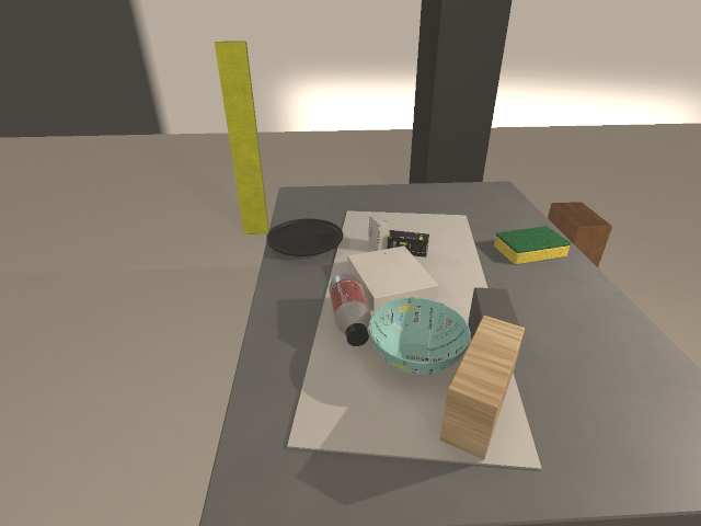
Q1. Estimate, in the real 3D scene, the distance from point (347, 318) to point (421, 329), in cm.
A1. ~11cm

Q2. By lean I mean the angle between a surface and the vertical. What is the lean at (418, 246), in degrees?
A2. ~1 deg

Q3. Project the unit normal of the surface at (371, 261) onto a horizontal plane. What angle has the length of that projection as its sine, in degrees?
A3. ~0 deg

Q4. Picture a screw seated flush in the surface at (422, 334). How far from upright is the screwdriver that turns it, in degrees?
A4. ~39 deg

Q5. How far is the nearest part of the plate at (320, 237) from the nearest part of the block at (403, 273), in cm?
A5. ~6cm

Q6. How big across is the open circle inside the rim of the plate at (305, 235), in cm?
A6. ~15cm

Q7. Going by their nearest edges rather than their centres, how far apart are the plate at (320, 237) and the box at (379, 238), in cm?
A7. ~5cm

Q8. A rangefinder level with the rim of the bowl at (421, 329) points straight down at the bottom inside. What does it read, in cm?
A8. ~5cm

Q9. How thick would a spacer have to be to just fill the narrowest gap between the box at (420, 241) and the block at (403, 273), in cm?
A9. ~1cm

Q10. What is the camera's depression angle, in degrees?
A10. ~32 deg

